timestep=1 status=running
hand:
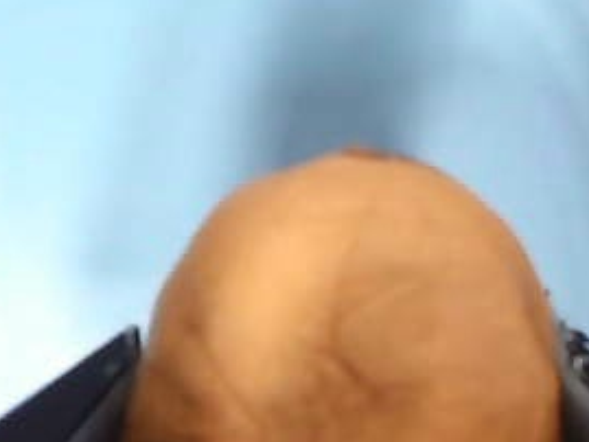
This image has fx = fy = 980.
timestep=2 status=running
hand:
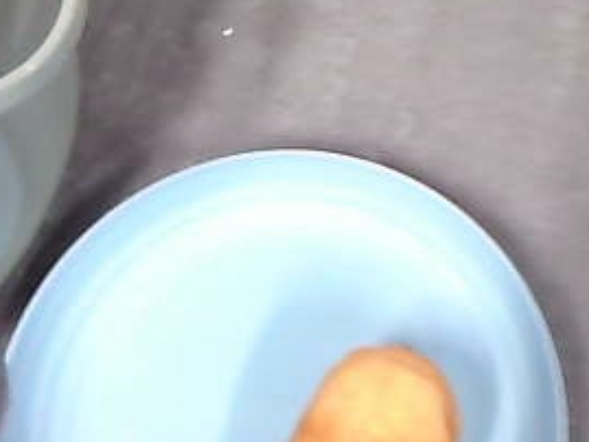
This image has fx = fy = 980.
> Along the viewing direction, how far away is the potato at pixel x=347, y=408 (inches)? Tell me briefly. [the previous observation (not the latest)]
3.7 inches.
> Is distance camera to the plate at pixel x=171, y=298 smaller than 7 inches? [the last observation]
no
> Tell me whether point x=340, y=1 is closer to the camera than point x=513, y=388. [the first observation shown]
no
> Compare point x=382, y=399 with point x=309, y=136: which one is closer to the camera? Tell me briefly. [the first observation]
Point x=382, y=399 sits closer.
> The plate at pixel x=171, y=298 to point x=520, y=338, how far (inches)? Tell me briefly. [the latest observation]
~5.2 inches
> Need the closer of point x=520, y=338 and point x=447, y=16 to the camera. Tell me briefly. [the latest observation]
The closer one is point x=520, y=338.
